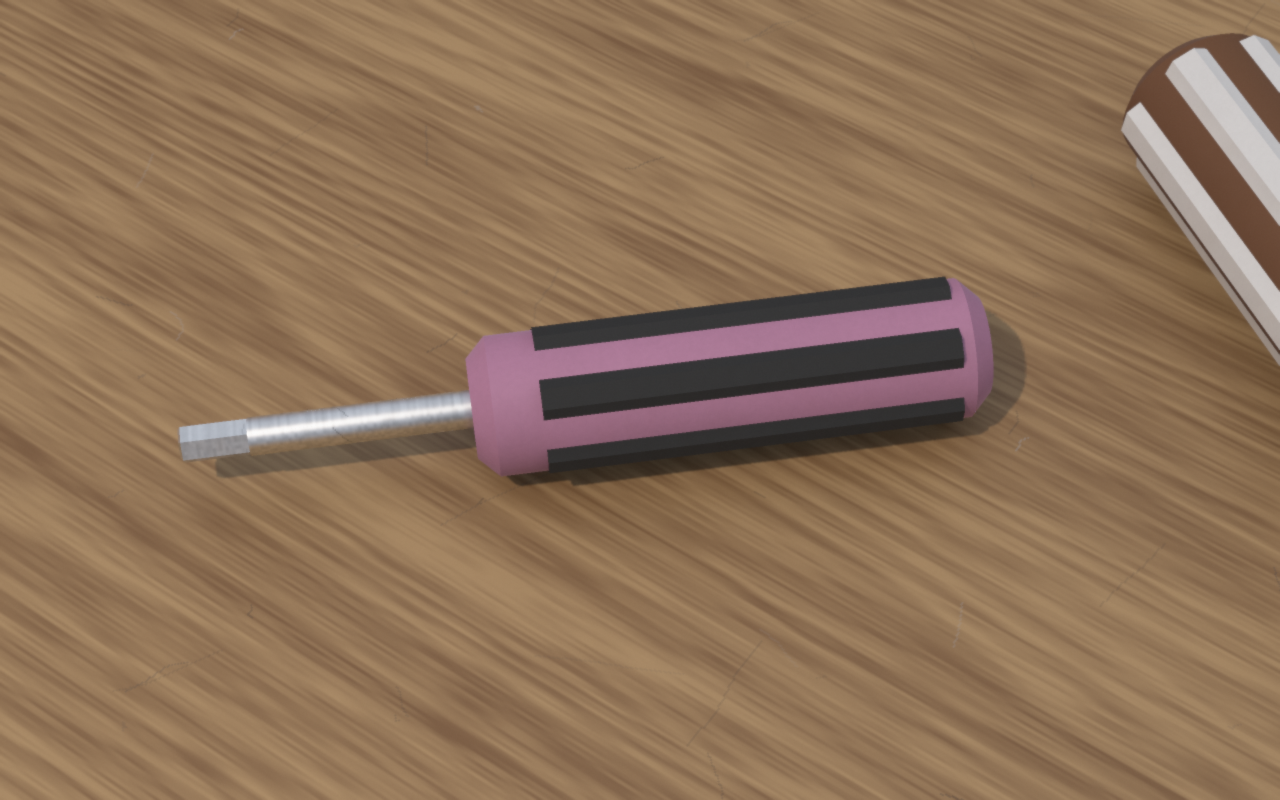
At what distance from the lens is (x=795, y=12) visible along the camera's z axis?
0.427 meters

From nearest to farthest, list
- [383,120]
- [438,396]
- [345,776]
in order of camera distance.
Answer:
[345,776] → [438,396] → [383,120]

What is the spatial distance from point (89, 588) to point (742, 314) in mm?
102

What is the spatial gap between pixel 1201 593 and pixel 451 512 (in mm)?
109

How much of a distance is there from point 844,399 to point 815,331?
1.1cm

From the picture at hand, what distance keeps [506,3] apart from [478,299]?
0.067m

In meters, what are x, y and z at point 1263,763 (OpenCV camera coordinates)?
(0.085, 0.049, 0.337)

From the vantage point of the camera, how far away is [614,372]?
35.4cm

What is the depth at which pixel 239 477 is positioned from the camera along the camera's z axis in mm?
371

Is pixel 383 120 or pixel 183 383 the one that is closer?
pixel 183 383

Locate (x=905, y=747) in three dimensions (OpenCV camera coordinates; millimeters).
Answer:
(36, 48, 340)

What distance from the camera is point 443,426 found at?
361 millimetres

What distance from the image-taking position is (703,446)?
359mm

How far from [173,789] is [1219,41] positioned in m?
0.193

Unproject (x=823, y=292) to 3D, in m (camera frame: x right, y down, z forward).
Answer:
(0.027, -0.016, 0.362)

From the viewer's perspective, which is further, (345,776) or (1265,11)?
(1265,11)

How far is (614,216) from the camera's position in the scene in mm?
400

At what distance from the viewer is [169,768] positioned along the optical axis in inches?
13.42

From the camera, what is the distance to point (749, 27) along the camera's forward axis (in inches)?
16.75

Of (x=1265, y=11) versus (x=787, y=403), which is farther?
(x=1265, y=11)

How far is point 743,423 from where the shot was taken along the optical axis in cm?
35.8

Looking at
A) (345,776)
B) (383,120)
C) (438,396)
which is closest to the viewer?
(345,776)

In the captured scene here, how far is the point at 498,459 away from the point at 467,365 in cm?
1.4
